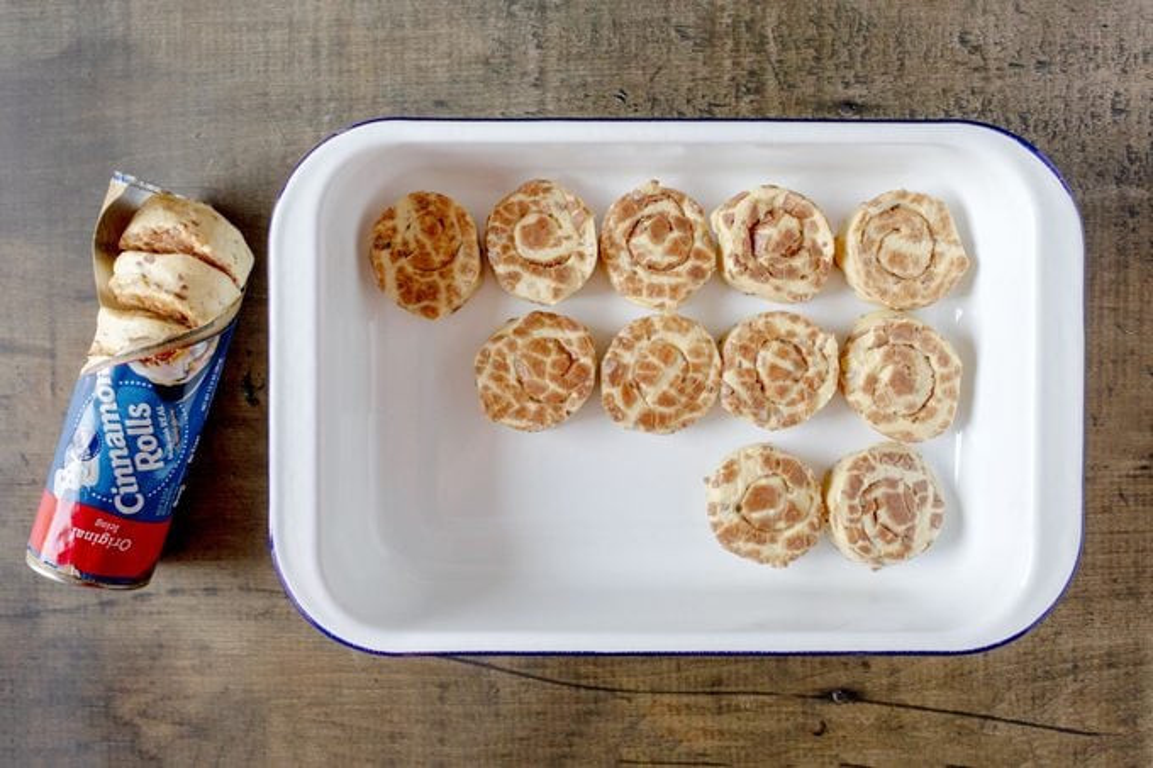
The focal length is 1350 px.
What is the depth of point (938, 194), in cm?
63.4
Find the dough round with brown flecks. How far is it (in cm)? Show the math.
Position in the image: (902, 250)
Opposite edges: (838, 244), (969, 258)
Span in pixels = sqrt((969 - 838)^2 + (258 - 244)^2) = 132 px
Real span: about 6.1 cm
Distance from the camera = focal length * real span / span in pixels = 1350 * 6.1 / 132 = 62.4 cm
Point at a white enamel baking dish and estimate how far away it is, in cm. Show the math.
Position in the image: (634, 499)
Opposite edges: (275, 424), (1082, 384)
Span in pixels = sqrt((1082 - 275)^2 + (424 - 384)^2) = 808 px
Real span: about 37.6 cm
Distance from the camera = focal length * real span / span in pixels = 1350 * 37.6 / 808 = 62.8 cm
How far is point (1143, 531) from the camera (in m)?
0.647
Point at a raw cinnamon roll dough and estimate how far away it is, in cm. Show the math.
Position in the image: (189, 234)
Opposite edges: (133, 214), (251, 256)
Span in pixels = sqrt((251 - 133)^2 + (256 - 214)^2) = 125 px
Real span: about 5.7 cm
Distance from the camera = focal length * real span / span in pixels = 1350 * 5.7 / 125 = 61.6 cm
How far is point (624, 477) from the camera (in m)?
0.642
